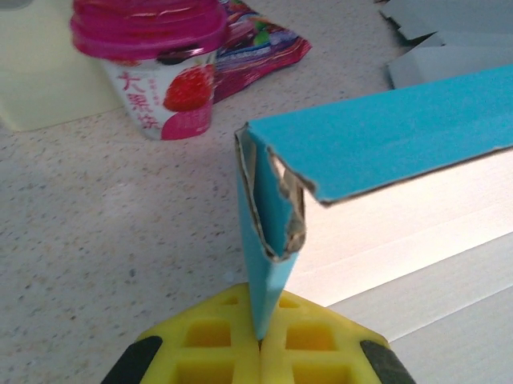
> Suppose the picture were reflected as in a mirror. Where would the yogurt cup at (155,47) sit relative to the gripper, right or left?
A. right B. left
A
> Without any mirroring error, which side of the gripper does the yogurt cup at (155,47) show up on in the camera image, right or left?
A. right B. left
B
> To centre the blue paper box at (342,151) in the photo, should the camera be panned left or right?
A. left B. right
B
